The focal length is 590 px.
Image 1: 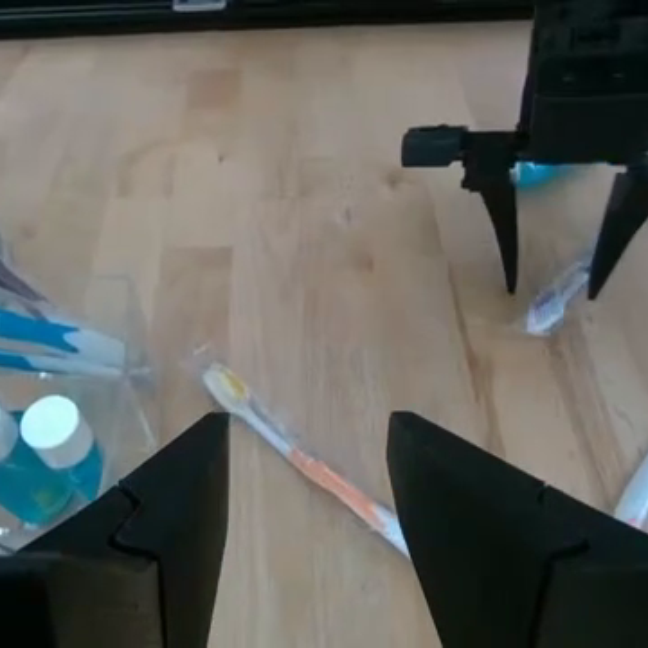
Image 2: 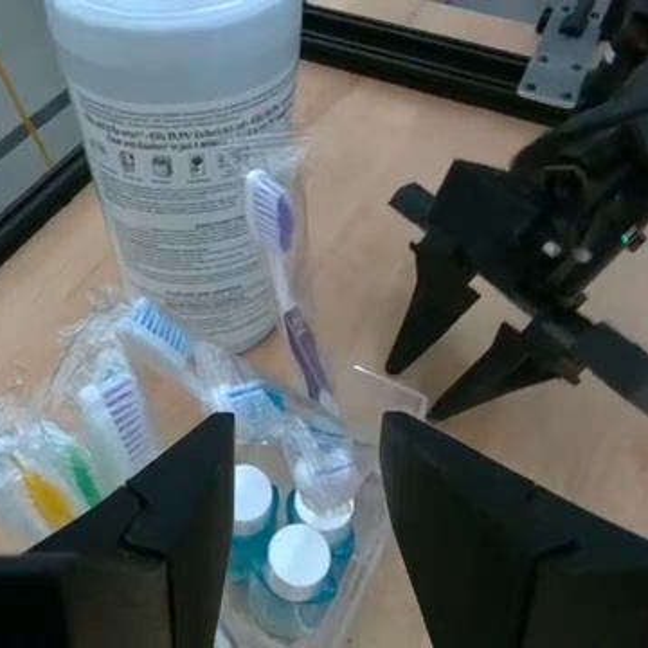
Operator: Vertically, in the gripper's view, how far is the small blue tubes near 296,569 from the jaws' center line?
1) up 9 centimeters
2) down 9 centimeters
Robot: 2) down 9 centimeters
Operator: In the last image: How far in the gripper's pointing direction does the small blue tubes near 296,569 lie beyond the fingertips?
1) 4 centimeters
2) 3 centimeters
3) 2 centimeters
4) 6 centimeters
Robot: 4) 6 centimeters
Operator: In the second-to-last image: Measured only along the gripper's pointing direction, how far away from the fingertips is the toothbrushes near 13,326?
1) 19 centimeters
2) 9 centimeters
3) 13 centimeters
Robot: 3) 13 centimeters
